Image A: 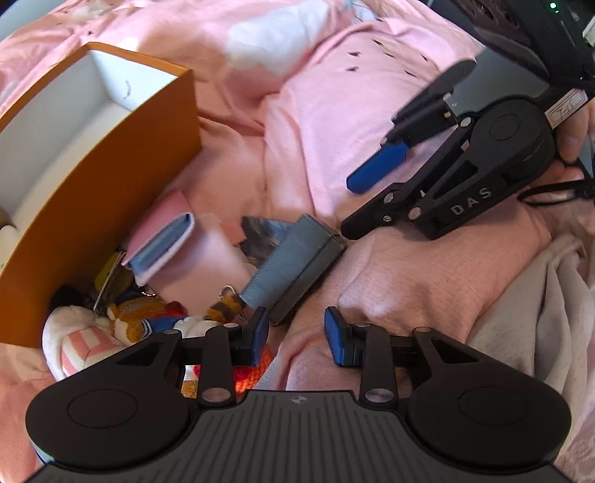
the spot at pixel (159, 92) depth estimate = 18 cm
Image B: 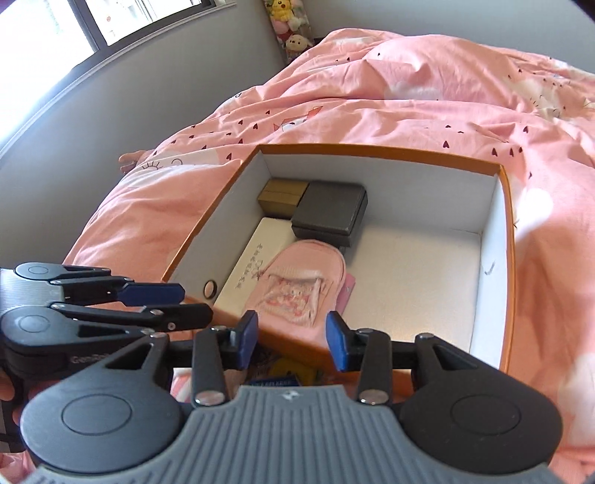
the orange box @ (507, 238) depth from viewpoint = 18 cm
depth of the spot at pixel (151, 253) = 32 cm
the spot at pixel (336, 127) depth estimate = 46 cm
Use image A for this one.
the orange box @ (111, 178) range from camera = 19 cm
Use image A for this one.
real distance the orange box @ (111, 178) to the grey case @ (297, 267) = 17 cm
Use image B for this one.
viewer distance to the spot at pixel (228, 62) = 144 cm
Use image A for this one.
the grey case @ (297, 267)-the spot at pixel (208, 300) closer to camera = The grey case @ (297, 267)
